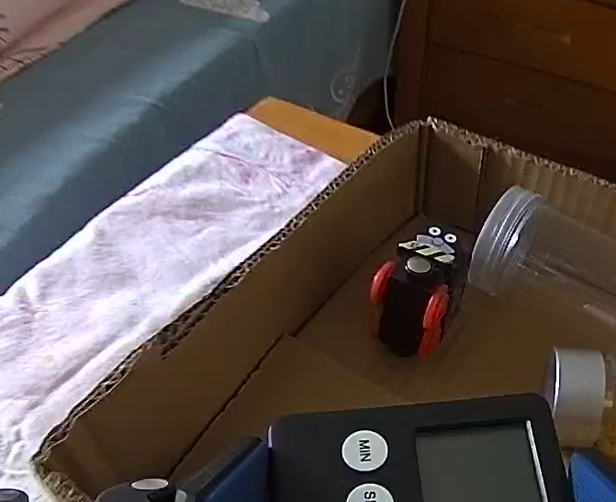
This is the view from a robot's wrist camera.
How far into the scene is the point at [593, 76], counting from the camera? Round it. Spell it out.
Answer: one hundred one centimetres
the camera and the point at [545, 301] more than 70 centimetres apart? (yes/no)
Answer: no
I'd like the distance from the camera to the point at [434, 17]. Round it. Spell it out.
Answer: one hundred eight centimetres
